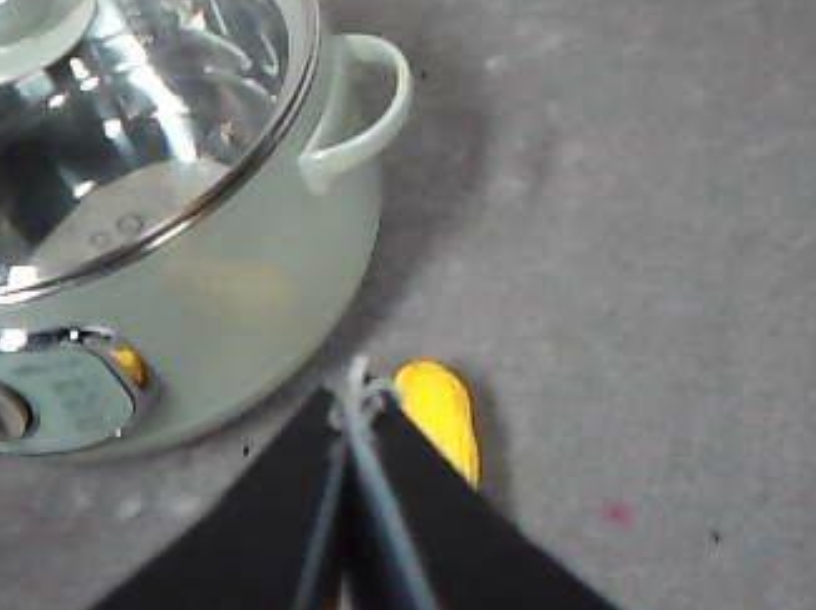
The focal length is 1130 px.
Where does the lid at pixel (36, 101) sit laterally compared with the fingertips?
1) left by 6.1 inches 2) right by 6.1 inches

1)

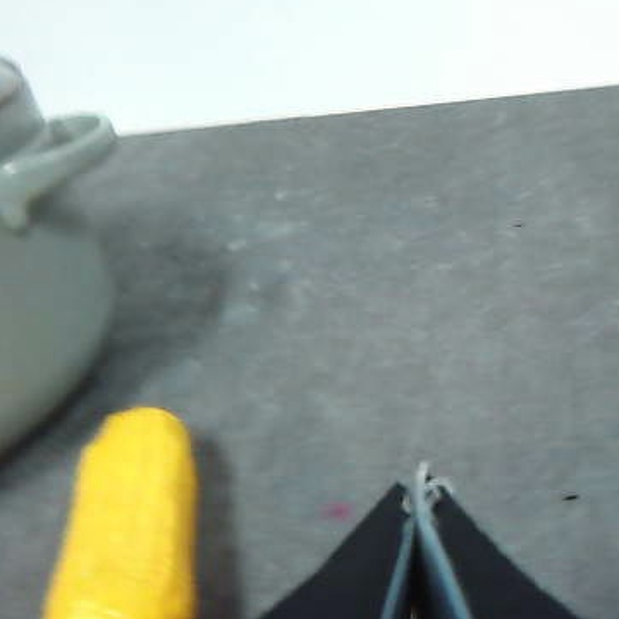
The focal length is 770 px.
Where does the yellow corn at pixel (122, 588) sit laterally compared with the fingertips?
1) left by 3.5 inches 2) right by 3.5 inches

1)

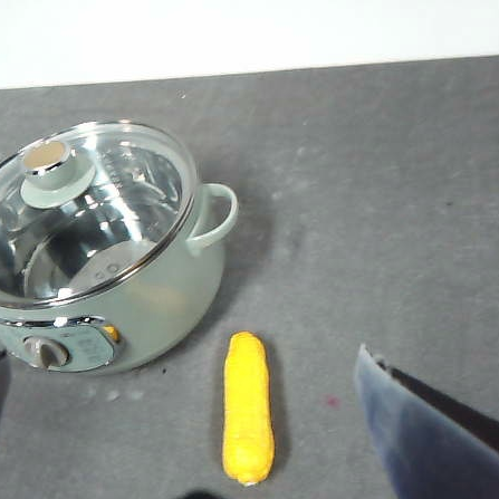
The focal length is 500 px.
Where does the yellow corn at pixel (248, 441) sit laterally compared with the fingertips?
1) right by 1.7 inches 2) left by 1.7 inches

1)

